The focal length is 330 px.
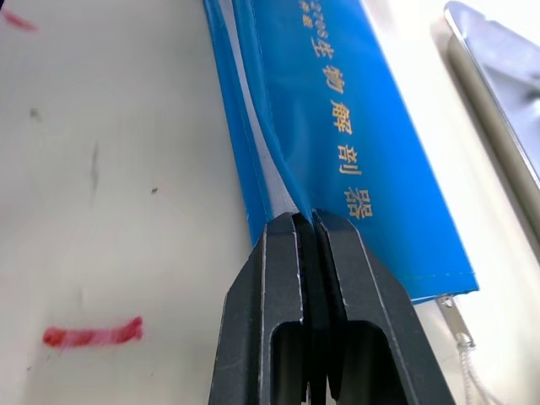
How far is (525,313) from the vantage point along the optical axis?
0.152m

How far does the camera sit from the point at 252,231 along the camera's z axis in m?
0.103

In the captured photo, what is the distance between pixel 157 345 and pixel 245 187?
0.052m

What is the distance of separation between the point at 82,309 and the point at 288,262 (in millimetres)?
51

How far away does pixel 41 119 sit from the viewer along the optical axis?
9.3cm

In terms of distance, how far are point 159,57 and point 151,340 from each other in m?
0.096

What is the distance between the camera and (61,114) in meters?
0.096

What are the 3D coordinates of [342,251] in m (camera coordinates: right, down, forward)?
(0.015, 0.011, 0.069)

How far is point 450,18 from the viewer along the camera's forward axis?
0.913 ft

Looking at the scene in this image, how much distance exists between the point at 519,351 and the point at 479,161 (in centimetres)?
11.2

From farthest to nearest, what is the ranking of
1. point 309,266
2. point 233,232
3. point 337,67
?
point 337,67 → point 233,232 → point 309,266

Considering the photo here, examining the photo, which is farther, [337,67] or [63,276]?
[337,67]

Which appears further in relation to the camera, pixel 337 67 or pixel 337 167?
pixel 337 67

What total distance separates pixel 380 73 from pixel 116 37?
0.114m

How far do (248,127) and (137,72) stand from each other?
0.140 ft

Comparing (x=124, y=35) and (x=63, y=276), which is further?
(x=124, y=35)

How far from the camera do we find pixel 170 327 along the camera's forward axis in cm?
8.3

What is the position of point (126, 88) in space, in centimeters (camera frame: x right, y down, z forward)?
(-4.8, -3.7, 11.0)

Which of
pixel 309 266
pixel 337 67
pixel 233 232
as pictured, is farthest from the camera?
pixel 337 67

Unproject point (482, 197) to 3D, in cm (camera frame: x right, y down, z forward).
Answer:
(11.9, 0.0, 18.4)

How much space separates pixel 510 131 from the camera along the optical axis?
0.754 ft

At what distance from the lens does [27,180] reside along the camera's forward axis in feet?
0.276

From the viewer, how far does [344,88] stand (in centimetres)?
13.7
